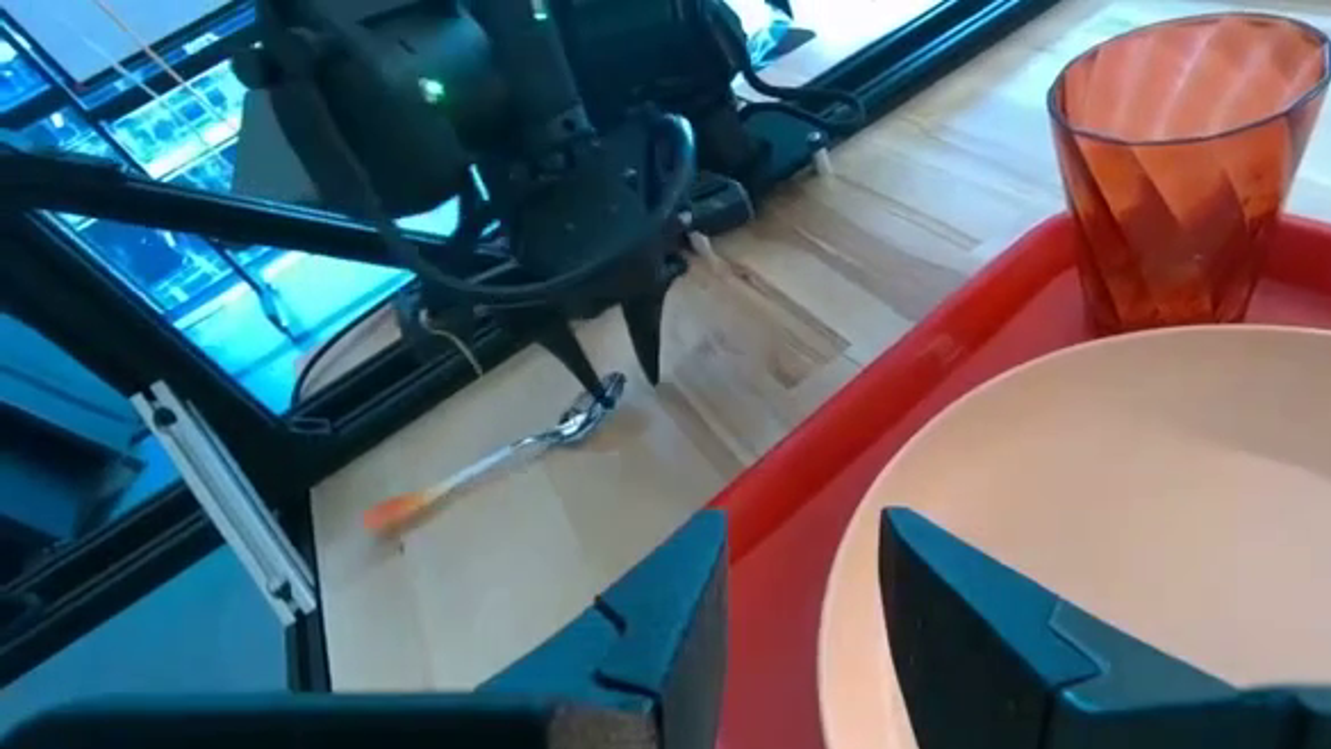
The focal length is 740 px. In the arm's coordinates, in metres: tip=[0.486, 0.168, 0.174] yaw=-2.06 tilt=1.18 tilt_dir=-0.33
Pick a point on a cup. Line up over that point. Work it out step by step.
Cup: pixel (1186, 103)
Where the gripper would land: below the picture
Error right in the picture ~ 0.148 m
Error up in the picture ~ 0.233 m
Picture right, in the arm's axes = (cos(yaw), sin(yaw)) = (cos(-2.06), sin(-2.06)) = (-0.470, -0.883)
Picture up, in the arm's axes = (-sin(yaw), cos(yaw)) = (0.883, -0.470)
Move = error right * picture right + error up * picture up = 0.148 * (-0.470, -0.883) + 0.233 * (0.883, -0.470) = (0.136, -0.240) m
Goal = tip + move = (0.486, 0.168) + (0.136, -0.240) = (0.622, -0.072) m
Distance to move = sqrt(0.136**2 + (-0.240)**2) = 0.276 m
Already lined up (within 0.02 m)? 0.276 >= 0.02, so no
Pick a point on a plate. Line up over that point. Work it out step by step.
Plate: pixel (1195, 470)
Where the gripper would land: below the picture
Error right in the picture ~ 0.107 m
Error up in the picture ~ 0.117 m
Picture right, in the arm's axes = (cos(yaw), sin(yaw)) = (cos(-2.06), sin(-2.06)) = (-0.470, -0.883)
Picture up, in the arm's axes = (-sin(yaw), cos(yaw)) = (0.883, -0.470)
Move = error right * picture right + error up * picture up = 0.107 * (-0.470, -0.883) + 0.117 * (0.883, -0.470) = (0.053, -0.149) m
Goal = tip + move = (0.486, 0.168) + (0.053, -0.149) = (0.539, 0.019) m
Distance to move = sqrt(0.053**2 + (-0.149)**2) = 0.158 m
Already lined up (within 0.02 m)? 0.158 >= 0.02, so no
